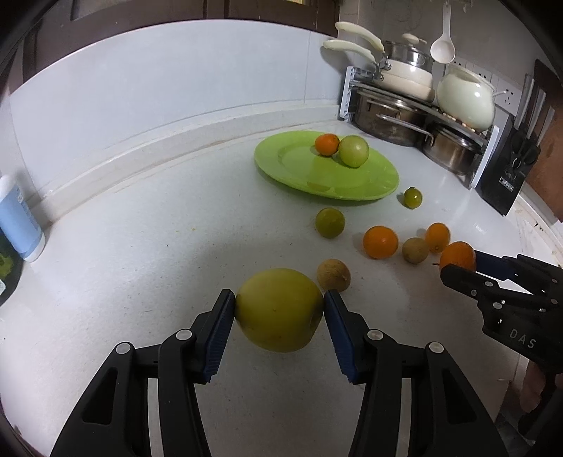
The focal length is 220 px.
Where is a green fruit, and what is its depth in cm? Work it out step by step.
Location: (329, 221)
Opposite edges: (330, 207), (330, 238)
Apparent size = 238 - 207 = 31 px
True size ~ 2.9 cm
Depth = focal length * true size / apparent size = 220 * 2.9 / 31 = 20.6 cm
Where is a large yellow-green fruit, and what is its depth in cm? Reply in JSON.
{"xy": [278, 311], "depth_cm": 9.8}
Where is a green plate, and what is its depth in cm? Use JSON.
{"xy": [288, 156], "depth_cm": 32.4}
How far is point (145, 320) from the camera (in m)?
0.14
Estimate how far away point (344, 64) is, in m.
0.43
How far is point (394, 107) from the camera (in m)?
0.38
